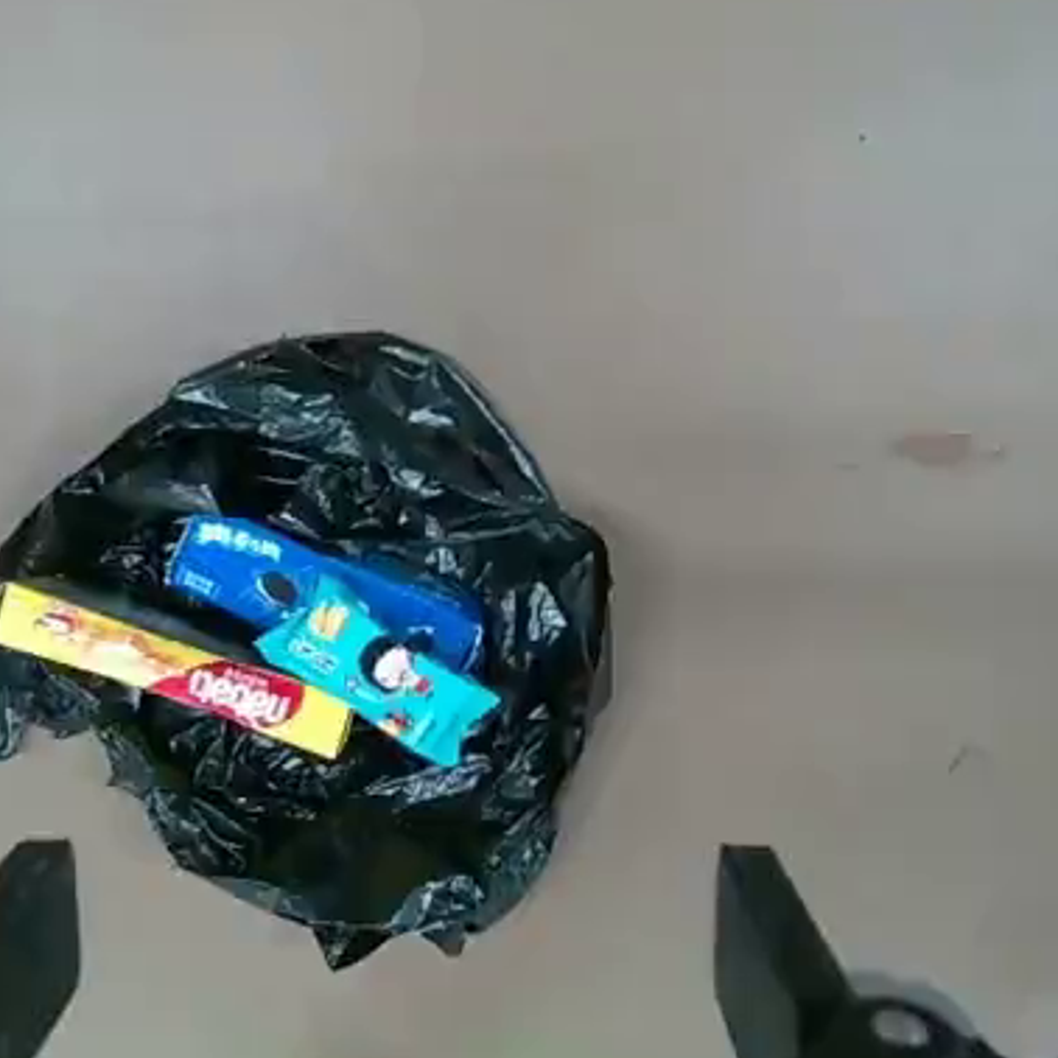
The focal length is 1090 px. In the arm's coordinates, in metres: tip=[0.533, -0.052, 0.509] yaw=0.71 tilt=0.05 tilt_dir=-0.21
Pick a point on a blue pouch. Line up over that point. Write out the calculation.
Blue pouch: pixel (320, 597)
Where the gripper would land: (433, 472)
Error right in the image: about -0.061 m
Error up in the image: about -0.068 m
Image right, in the arm's axes = (cos(yaw), sin(yaw)) = (cos(0.71), sin(0.71)) = (0.758, 0.652)
Image up, in the arm's axes = (-sin(yaw), cos(yaw)) = (-0.652, 0.758)
Move = error right * image right + error up * image up = -0.061 * (0.758, 0.652) + (-0.068) * (-0.652, 0.758) = (-0.002, -0.091) m
Goal = tip + move = (0.533, -0.052) + (-0.002, -0.091) = (0.531, -0.143) m
Distance to move = sqrt((-0.002)^2 + (-0.091)^2) = 0.091 m
Lined up before the move (within 0.02 m)? 0.091 >= 0.02, so no
